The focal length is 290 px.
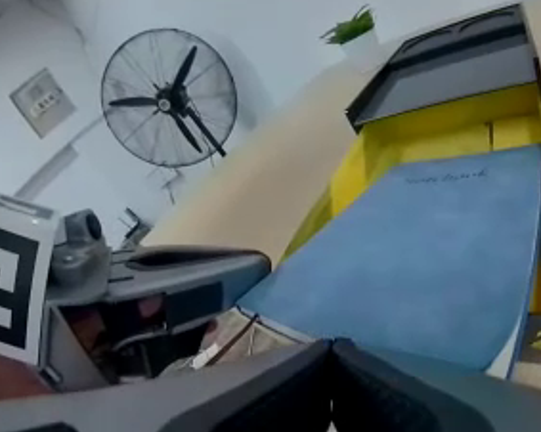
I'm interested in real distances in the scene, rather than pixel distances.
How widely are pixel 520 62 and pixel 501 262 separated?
8.54 inches

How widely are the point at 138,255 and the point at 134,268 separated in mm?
25

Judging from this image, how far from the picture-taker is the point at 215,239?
479 millimetres

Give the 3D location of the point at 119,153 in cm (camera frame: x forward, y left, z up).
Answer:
(287.4, 156.2, 61.0)

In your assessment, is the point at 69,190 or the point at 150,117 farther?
the point at 69,190

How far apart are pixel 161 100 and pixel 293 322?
62.46 inches

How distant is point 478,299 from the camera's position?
0.107 metres

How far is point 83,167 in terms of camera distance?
2719 mm

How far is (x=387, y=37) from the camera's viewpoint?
855mm

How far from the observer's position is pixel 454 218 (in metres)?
0.144

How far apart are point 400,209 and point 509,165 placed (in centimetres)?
8.7

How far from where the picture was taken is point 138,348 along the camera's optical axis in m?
0.173

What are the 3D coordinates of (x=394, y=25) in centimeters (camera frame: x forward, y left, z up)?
(80.4, -39.8, 65.6)

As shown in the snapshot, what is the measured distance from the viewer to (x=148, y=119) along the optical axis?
156.9 centimetres

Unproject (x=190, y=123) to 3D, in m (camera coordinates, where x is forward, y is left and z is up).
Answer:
(1.617, 0.468, 0.518)

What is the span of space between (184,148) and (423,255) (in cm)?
169.5

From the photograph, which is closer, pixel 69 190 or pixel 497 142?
pixel 497 142

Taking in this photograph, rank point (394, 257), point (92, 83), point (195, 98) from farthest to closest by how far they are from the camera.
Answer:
point (92, 83) → point (195, 98) → point (394, 257)

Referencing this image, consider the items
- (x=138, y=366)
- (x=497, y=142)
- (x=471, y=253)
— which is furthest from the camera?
(x=497, y=142)

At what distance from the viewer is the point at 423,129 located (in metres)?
0.278

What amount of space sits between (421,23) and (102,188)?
306.7 cm

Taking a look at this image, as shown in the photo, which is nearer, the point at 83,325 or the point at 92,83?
the point at 83,325

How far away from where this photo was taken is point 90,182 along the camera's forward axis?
2.779 m
